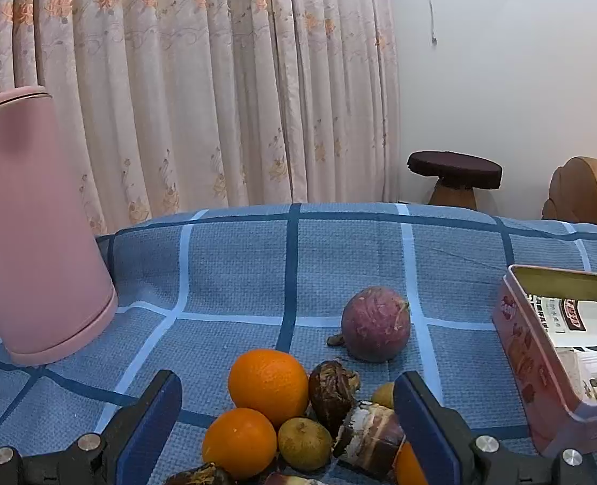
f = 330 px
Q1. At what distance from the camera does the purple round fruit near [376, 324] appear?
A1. Roughly 19.3 cm

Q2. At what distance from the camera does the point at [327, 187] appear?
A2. Roughly 176.8 cm

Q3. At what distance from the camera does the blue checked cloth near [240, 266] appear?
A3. Roughly 29.6 cm

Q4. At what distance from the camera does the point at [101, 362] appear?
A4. Roughly 21.4 cm

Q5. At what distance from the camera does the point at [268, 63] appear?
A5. Roughly 116.8 cm

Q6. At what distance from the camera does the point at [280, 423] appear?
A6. Roughly 15.2 cm

